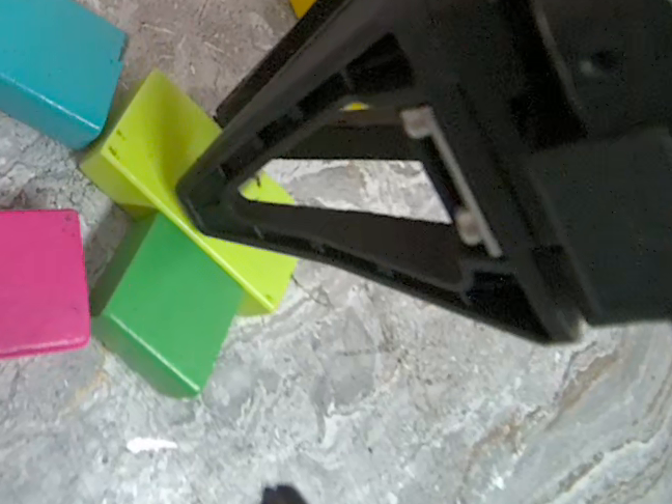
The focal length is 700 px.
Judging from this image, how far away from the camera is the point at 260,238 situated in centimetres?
16.0

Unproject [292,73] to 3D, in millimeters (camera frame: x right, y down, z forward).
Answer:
(-8, -30, 125)

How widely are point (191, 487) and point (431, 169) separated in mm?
95

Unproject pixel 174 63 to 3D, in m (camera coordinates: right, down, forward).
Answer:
(-0.045, -0.049, 0.191)

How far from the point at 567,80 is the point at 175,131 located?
98 millimetres

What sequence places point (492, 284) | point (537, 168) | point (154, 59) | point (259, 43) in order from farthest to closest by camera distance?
point (259, 43), point (154, 59), point (492, 284), point (537, 168)

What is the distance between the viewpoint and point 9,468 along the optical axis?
0.143 metres

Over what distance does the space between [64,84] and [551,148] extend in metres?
0.101

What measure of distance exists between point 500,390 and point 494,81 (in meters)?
0.170

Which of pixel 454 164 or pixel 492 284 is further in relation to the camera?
pixel 492 284

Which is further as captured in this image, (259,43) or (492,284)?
(259,43)

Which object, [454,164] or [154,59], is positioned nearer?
[454,164]

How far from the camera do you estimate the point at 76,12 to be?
154 mm

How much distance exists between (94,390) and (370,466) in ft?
0.285

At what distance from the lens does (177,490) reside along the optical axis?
0.172 meters

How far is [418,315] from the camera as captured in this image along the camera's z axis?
0.242m

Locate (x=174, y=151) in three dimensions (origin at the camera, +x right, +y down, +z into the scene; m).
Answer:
(-0.039, -0.022, 0.166)

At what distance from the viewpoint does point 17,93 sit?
5.64 inches

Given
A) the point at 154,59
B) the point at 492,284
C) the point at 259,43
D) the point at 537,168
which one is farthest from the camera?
the point at 259,43

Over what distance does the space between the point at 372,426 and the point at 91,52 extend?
12.7 cm

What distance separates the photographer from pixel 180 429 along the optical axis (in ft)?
0.573

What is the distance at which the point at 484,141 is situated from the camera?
114mm

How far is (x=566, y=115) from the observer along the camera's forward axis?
0.106m
